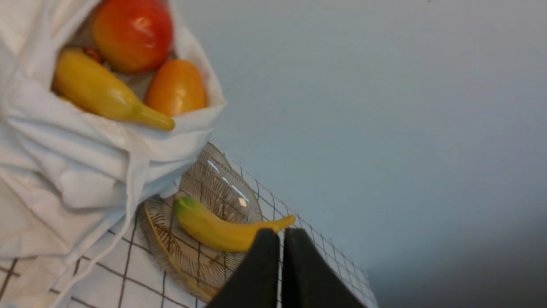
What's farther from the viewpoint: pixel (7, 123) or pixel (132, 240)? pixel (132, 240)
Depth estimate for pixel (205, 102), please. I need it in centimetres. 40.9 centimetres
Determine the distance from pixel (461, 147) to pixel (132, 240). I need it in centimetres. 60.6 centimetres
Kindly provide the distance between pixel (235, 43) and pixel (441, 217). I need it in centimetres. 59.5 centimetres
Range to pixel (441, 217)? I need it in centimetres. 87.8 centimetres
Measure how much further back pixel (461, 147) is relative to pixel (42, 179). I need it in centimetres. 43.0 centimetres
